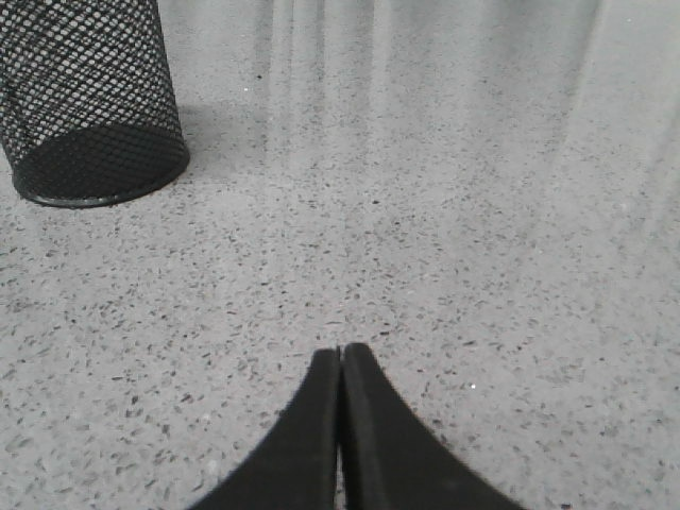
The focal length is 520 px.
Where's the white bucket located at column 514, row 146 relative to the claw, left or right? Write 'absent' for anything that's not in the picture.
absent

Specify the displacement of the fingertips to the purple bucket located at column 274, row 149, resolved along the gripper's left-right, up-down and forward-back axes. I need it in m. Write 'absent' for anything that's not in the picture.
absent

